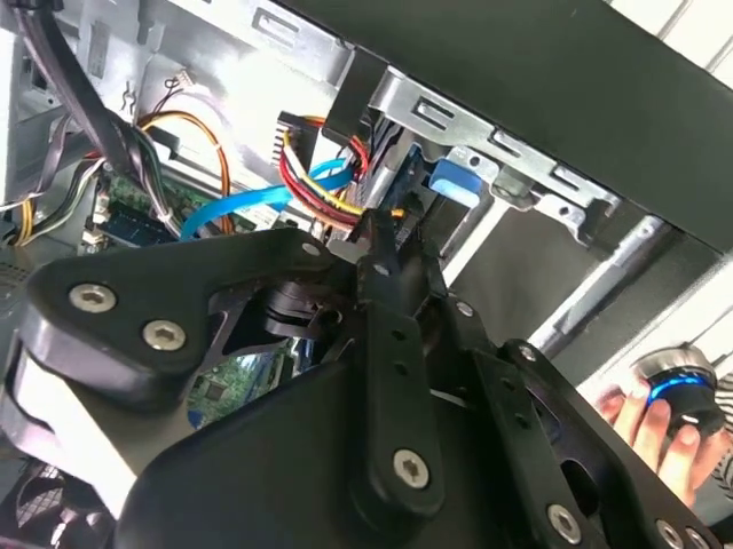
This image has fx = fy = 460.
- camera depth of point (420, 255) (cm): 14
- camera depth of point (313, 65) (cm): 12
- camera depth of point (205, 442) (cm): 6
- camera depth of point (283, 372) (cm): 34
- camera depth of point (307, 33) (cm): 12
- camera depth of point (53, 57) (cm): 16
